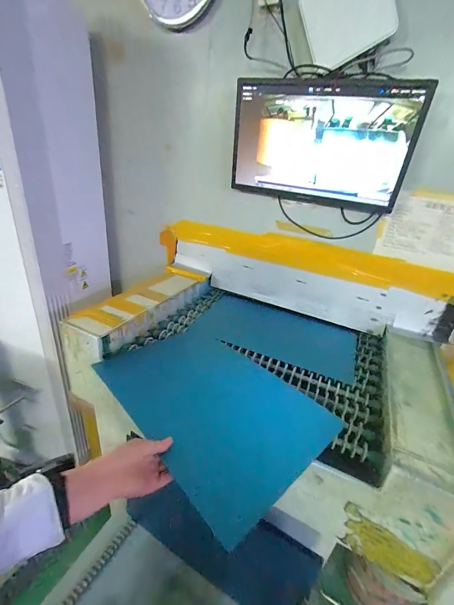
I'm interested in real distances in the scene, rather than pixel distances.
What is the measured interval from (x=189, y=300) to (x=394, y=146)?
2.542 ft

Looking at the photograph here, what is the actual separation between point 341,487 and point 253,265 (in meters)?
0.77

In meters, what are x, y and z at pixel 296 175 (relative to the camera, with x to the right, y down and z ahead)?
(0.214, -0.388, 0.882)

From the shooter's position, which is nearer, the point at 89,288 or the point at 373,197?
the point at 373,197

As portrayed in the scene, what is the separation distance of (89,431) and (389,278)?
46.36 inches

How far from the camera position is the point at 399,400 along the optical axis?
0.66 metres

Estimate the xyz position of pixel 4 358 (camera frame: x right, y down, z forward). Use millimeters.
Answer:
(-915, 229, 1182)

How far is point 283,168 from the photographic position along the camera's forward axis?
0.89 meters

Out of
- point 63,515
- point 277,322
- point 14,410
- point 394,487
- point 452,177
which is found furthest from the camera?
point 14,410

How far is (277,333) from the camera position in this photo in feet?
3.65

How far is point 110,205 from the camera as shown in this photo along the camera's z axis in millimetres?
1485

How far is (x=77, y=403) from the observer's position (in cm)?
105.4

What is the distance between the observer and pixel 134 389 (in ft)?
2.48

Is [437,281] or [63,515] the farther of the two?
[437,281]

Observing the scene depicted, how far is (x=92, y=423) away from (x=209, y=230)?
861mm

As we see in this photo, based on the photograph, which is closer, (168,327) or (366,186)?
(366,186)

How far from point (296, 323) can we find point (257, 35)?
890 millimetres

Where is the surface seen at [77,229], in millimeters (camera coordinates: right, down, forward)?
(-536, -264, 1034)

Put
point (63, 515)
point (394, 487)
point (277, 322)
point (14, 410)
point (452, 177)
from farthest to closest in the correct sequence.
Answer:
point (14, 410) > point (277, 322) > point (452, 177) > point (394, 487) > point (63, 515)

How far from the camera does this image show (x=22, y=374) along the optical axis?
3.926 ft

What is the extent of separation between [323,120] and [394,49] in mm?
188

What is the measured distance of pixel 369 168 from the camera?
767 millimetres

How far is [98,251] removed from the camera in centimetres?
109.2
